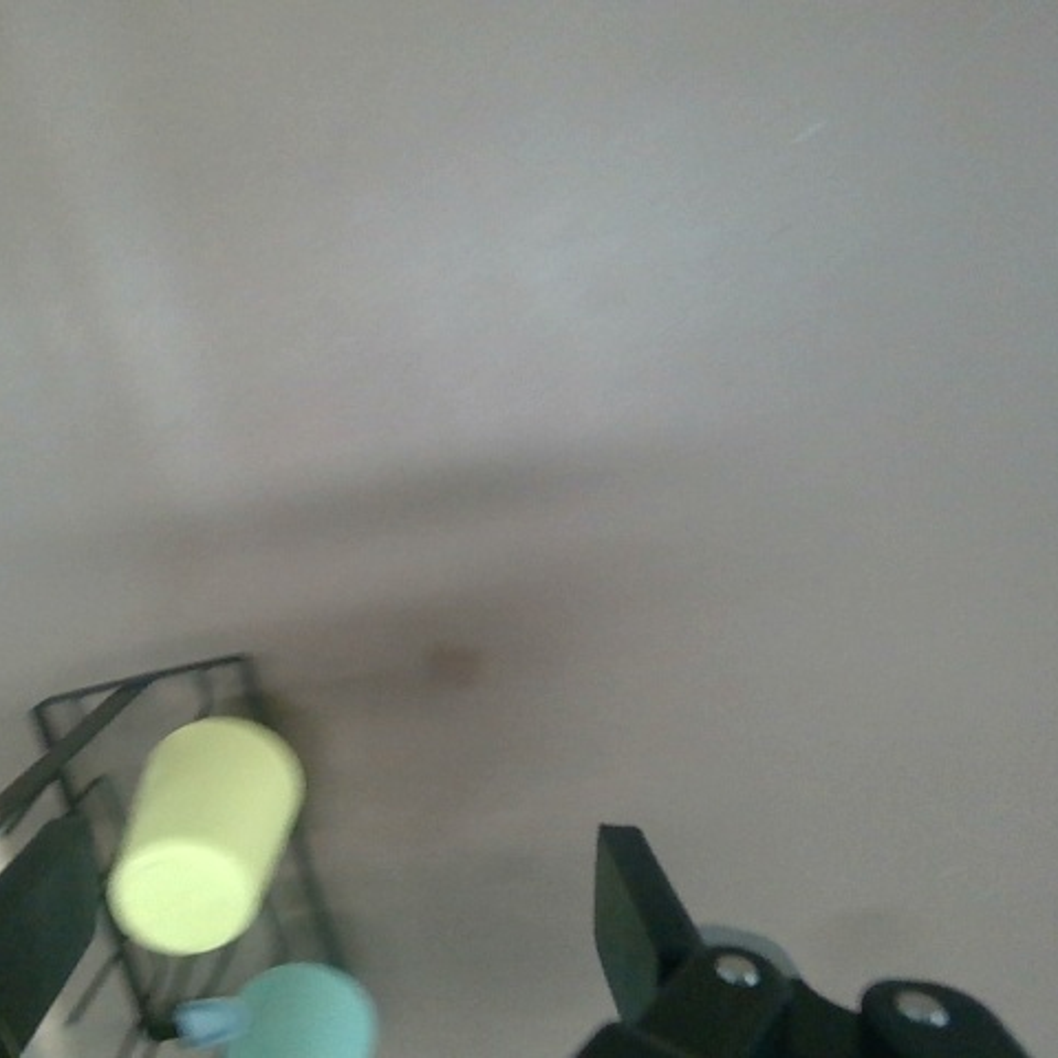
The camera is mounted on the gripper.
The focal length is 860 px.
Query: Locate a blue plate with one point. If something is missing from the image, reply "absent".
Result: absent
Query: What is the longest measurement of the yellow cup at x=206, y=840? Roughly is fine. Answer in a sentence. If something is missing from the image, reply "absent".
Result: It's about 110 mm long.
